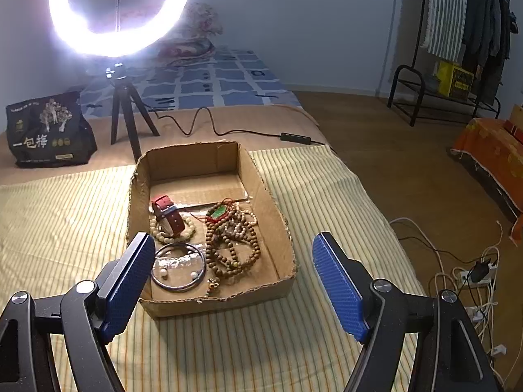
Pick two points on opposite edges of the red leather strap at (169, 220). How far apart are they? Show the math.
Actual size ≈ 5.3 cm
Edges: (158, 197), (177, 235)
Size in pixels = sqrt((177 - 158)^2 + (235 - 197)^2) = 42 px
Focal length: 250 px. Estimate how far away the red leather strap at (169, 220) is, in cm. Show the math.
Distance = focal length * actual size / size in pixels = 250 * 5.3 / 42 = 31.5 cm
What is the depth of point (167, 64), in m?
1.148
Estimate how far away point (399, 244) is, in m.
0.327
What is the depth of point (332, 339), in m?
0.216
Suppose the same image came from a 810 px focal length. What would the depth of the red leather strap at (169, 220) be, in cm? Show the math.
Distance = focal length * actual size / size in pixels = 810 * 5.3 / 42 = 102.2 cm
